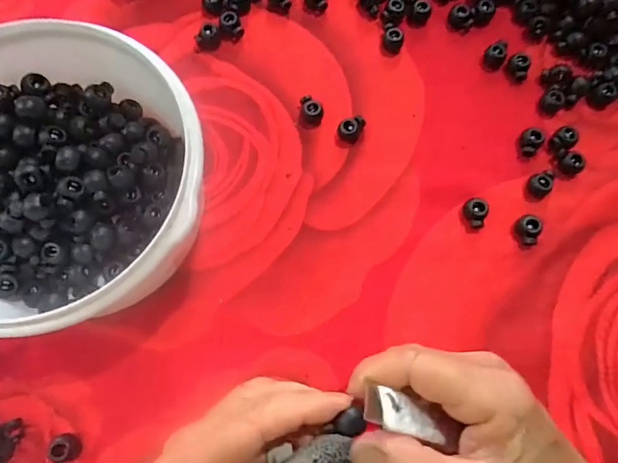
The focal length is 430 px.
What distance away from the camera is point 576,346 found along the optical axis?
0.862 ft

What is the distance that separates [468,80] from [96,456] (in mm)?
340

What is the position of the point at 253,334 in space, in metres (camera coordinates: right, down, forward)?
(-0.035, 0.065, 0.271)

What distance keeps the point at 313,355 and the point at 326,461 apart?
86 millimetres

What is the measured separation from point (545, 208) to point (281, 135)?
0.184 m

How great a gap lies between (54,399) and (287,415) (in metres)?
0.157

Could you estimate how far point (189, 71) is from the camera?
30.9 cm

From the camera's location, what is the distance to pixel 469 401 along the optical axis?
0.587ft

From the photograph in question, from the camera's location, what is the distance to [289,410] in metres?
0.188

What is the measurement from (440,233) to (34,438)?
273 mm

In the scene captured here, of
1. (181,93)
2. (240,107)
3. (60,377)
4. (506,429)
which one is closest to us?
(506,429)

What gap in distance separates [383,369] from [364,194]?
4.97 inches

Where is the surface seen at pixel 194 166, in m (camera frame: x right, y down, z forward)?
(-0.057, -0.033, 0.217)

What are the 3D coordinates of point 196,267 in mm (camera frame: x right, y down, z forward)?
(-71, 23, 273)

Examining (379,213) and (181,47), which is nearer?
(379,213)

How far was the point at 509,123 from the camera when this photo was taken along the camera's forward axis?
0.998 feet

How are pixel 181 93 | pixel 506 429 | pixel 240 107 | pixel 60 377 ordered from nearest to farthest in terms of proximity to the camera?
pixel 506 429 → pixel 181 93 → pixel 60 377 → pixel 240 107

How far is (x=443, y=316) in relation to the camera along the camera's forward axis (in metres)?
0.271

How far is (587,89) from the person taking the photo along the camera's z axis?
0.301 metres

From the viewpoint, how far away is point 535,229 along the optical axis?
0.273 m

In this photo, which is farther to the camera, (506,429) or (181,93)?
(181,93)

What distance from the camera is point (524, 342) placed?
0.264 meters

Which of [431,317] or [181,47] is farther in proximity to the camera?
[181,47]
